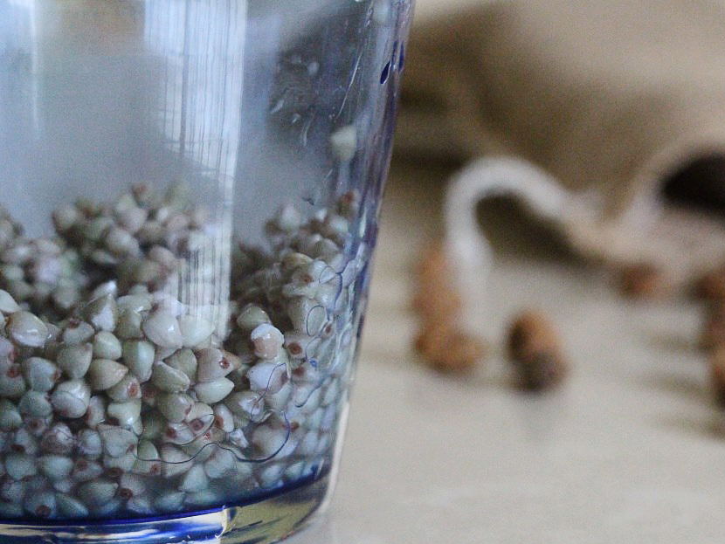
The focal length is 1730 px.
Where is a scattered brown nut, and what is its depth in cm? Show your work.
Location: (535, 352)
Endpoints: (524, 311), (547, 389)
Size in the image = sqrt((547 - 524)^2 + (389 - 311)^2) = 81 px
Real size ≈ 1.3 cm
Depth = focal length * real size / size in the image = 1730 * 1.3 / 81 = 27.8 cm
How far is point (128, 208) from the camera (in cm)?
19.7
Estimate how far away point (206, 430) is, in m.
0.20
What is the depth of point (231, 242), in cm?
19.7
